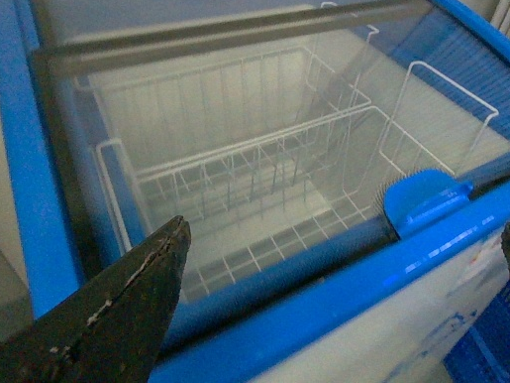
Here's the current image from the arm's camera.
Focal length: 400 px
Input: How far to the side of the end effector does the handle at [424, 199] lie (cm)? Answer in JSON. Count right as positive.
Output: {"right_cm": 8.2}
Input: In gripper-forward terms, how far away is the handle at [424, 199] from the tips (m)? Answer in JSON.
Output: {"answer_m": 0.175}
